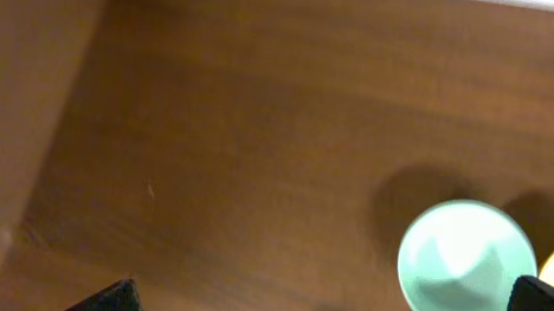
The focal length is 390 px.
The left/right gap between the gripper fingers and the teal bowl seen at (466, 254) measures 14.0 cm right.
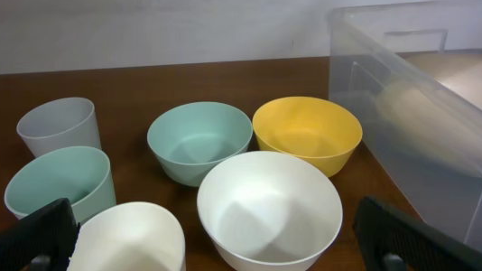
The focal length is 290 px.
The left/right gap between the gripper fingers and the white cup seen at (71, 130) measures 14.2 cm left.
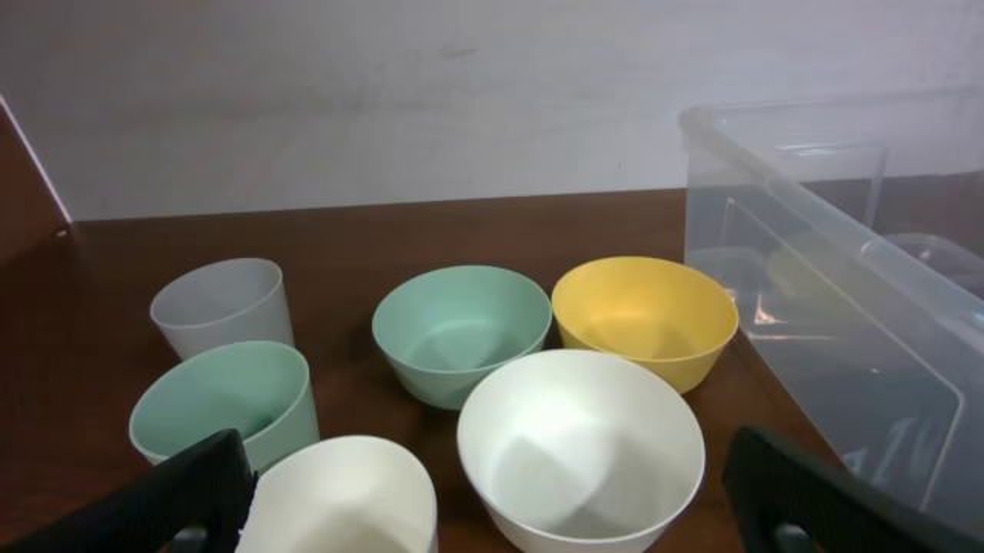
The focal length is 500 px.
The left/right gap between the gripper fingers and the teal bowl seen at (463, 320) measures 2.4 cm left.
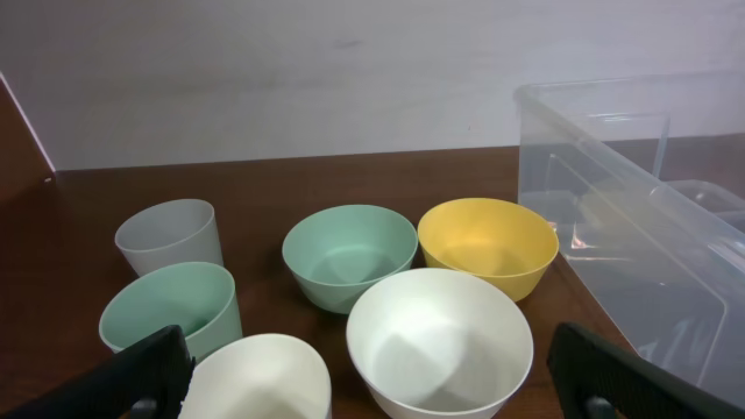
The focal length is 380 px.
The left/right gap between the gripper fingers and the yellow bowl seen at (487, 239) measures 11.6 cm right.
